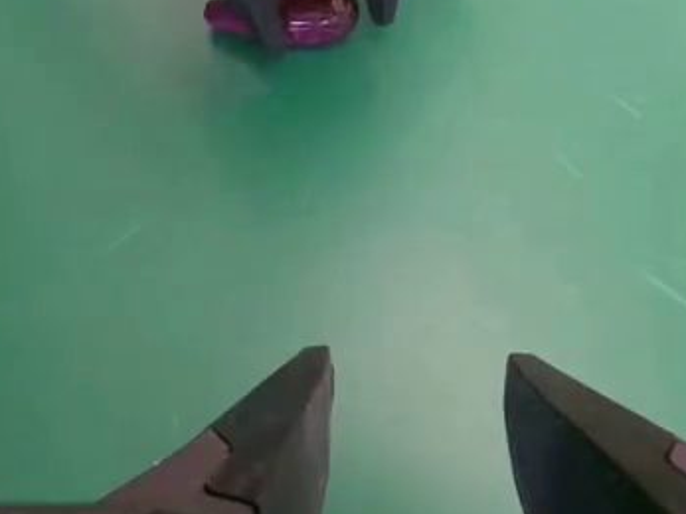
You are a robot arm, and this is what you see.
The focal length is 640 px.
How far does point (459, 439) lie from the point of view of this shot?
Roughly 8.0 inches.
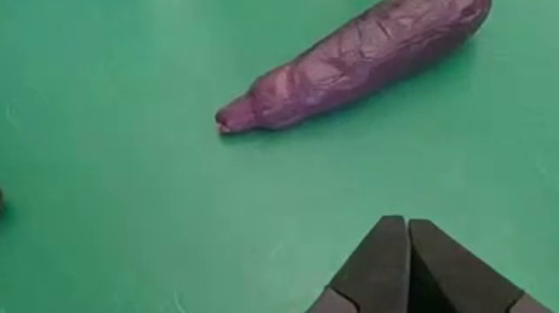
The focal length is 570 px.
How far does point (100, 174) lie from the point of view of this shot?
Roughly 11.3 inches.
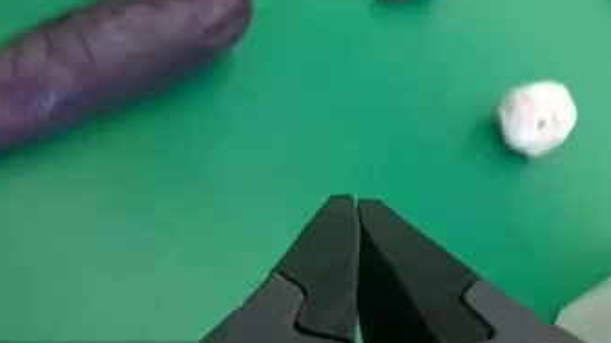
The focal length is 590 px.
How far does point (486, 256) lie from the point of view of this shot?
Roughly 10.3 inches.
